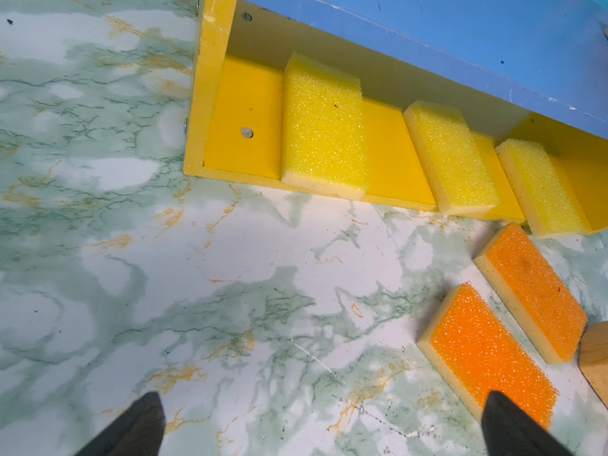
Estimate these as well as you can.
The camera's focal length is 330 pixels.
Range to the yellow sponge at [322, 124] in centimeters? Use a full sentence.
Looking through the camera, the yellow sponge at [322, 124] is about 26.9 cm away.
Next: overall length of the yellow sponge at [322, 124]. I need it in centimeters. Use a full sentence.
Along its longest axis, the yellow sponge at [322, 124] measures 11.6 cm.
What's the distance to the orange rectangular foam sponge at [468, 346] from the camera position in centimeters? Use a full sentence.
In this image, the depth of the orange rectangular foam sponge at [468, 346] is roughly 26.1 cm.
